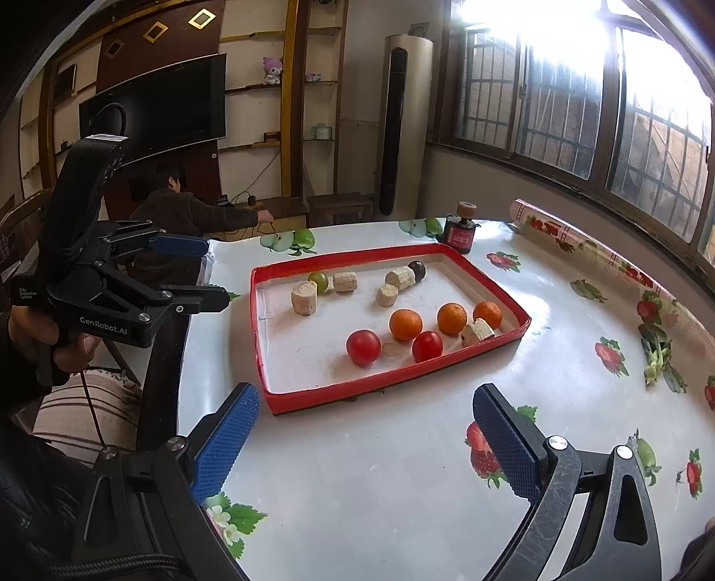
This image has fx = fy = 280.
1. Range to the counter at pixel <402, 469> in cm? A rough figure will do. Reply in plain English.
That's 18 cm.
2. Give the range difference of the green fruit at pixel <317, 279> relative to the pale cut chunk at pixel <477, 332>. (Unit: cm) A rough figure will do. Reply in plain English.
It's 7 cm farther away.
3. Is the camera closer to the dark round fruit at pixel <417, 268> than to the dark jar at pixel <460, 233>? (Y/N)
Y
4. Is pixel <546, 184> more than 240 cm from where the picture was taken? (Y/N)
N
5. The red-rimmed tray at pixel <393, 379> or pixel <511, 144>, farther from camera? Reply in plain English.
Pixel <511, 144> lies farther out.
6. Camera distance of pixel <396, 109> in cm? A rough figure will do. Reply in plain English.
Looks like 156 cm.
7. What depth does the camera see pixel <240, 497> at in cm? A rough figure will do. Reply in plain English.
15 cm or so.
